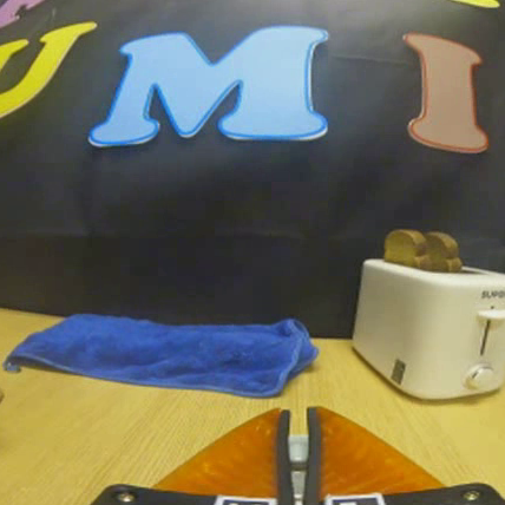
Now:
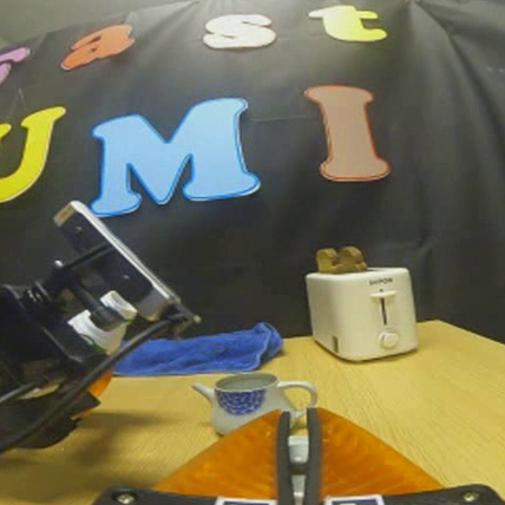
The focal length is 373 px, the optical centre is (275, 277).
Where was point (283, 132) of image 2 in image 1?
[368, 75]
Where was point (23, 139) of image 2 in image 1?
[35, 54]
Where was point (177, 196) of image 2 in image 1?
[209, 129]
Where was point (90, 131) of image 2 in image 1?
[118, 47]
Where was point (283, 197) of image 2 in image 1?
[352, 153]
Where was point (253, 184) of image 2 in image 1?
[317, 128]
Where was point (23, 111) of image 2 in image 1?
[48, 28]
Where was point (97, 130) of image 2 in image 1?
[127, 46]
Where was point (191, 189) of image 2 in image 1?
[231, 123]
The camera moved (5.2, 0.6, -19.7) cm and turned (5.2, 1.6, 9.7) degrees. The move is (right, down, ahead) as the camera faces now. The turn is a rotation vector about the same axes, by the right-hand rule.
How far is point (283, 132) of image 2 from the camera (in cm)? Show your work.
In image 1: (368, 75)
Lens distortion: too large to triangulate
Depth by eye: about 74.4 cm
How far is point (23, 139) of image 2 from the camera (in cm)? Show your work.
In image 1: (35, 54)
Lens distortion: too large to triangulate
Depth by eye: about 74.3 cm
